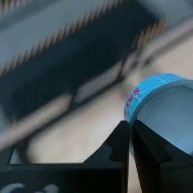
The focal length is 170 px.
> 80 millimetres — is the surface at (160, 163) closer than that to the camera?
yes
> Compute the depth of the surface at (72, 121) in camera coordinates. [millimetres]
approx. 404 millimetres
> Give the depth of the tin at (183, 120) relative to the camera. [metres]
approx. 0.116 metres
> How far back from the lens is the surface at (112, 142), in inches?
approx. 2.9 inches
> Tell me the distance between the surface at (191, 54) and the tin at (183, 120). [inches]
approx. 12.2 inches
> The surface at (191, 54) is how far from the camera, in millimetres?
approx. 364 millimetres
